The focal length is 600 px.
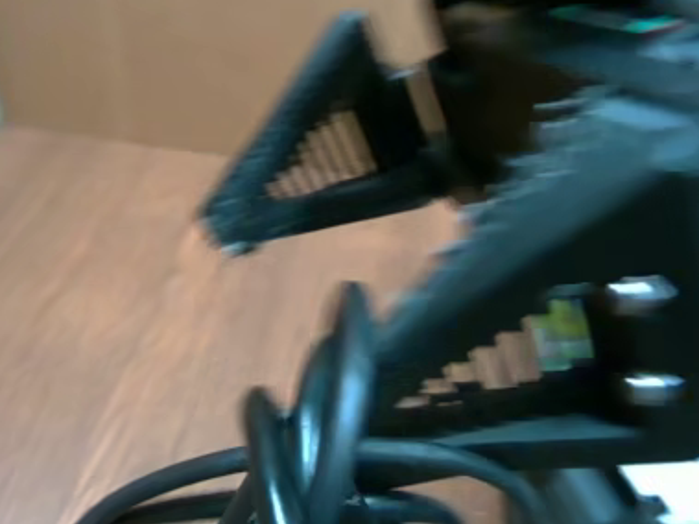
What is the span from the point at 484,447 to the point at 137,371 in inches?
21.29

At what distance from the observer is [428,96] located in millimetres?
180

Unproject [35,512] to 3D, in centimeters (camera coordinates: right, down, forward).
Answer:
(-25.7, 20.5, 46.8)

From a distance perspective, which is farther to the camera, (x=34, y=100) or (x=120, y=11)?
(x=34, y=100)

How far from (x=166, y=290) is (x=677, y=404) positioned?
2.079ft

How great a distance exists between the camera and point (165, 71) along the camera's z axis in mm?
825

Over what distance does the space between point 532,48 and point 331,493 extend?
87 millimetres

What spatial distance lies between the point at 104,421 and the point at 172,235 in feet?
0.914

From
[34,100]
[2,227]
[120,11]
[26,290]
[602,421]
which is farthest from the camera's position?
[34,100]

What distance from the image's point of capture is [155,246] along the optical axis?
2.398 ft

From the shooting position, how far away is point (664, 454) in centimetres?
11.0

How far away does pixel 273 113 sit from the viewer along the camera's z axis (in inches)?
7.03

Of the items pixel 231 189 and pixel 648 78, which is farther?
pixel 231 189

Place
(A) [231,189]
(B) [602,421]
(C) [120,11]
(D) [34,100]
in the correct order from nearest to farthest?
(B) [602,421] → (A) [231,189] → (C) [120,11] → (D) [34,100]

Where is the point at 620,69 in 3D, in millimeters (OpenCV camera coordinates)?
(42, -30, 96)

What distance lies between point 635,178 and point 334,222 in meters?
0.125

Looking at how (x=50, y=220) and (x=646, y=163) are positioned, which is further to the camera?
(x=50, y=220)

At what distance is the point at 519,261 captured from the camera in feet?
0.279

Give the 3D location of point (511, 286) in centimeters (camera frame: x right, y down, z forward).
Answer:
(2.3, 0.4, 8.7)

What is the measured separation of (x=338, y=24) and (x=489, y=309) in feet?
0.392

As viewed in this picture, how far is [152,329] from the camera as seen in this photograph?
63.2cm

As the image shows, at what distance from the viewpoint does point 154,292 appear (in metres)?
0.673

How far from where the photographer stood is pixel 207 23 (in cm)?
77.5
